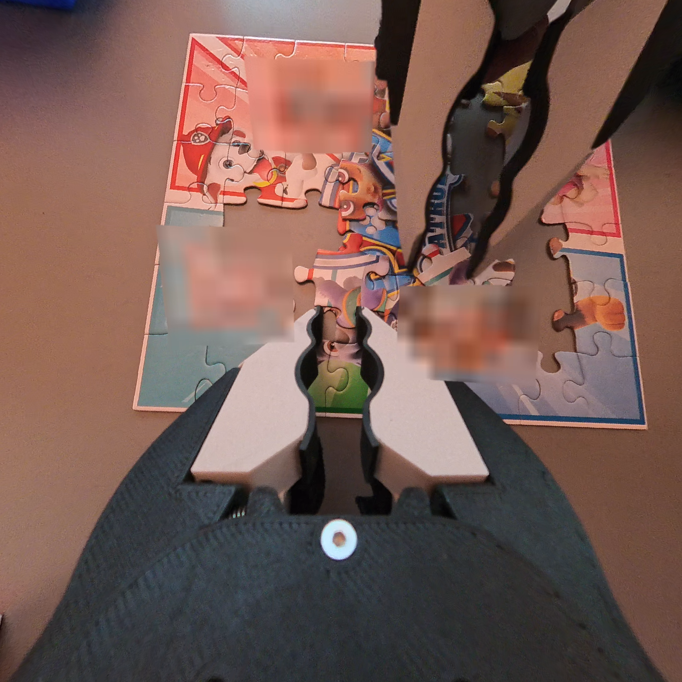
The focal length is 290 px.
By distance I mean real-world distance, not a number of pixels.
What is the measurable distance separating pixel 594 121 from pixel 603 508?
170 mm

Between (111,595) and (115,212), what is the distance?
183 mm

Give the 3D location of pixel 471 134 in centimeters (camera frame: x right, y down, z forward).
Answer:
(8.0, -12.7, 17.5)

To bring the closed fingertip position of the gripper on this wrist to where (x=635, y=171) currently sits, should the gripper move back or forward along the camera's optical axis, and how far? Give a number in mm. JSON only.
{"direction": "forward", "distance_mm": 22}

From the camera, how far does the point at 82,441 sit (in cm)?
14.0

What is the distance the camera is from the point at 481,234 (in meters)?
0.135

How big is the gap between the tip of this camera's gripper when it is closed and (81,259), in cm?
14.4

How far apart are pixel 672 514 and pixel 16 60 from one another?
0.445 metres

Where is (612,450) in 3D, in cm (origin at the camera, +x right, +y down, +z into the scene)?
(14.0, 5.6, 14.7)

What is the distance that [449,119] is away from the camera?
0.368 ft

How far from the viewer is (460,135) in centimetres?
17.5

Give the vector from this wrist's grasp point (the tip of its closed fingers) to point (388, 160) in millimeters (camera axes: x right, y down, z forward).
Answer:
(28, -92, 18)

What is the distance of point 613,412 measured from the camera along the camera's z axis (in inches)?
5.90

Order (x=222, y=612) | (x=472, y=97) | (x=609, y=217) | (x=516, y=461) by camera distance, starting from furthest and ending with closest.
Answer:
(x=609, y=217) > (x=472, y=97) > (x=516, y=461) > (x=222, y=612)

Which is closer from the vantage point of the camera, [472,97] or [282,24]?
[472,97]

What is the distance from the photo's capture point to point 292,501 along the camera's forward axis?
13.8cm

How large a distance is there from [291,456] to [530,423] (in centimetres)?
13.6

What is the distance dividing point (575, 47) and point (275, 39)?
0.178 m

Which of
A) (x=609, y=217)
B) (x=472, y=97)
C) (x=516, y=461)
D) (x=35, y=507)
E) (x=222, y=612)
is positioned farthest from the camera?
(x=609, y=217)

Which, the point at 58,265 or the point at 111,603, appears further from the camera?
the point at 58,265

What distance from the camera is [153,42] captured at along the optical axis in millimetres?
179

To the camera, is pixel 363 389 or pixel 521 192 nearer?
pixel 521 192

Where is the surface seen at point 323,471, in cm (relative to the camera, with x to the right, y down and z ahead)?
(-0.9, 6.4, 14.1)

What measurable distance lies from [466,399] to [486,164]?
0.160 m

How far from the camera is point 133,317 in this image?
15.1cm

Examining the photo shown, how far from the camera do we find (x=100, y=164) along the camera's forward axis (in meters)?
0.164

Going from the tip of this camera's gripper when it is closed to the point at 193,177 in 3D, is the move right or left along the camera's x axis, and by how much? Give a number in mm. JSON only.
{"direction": "left", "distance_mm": 85}
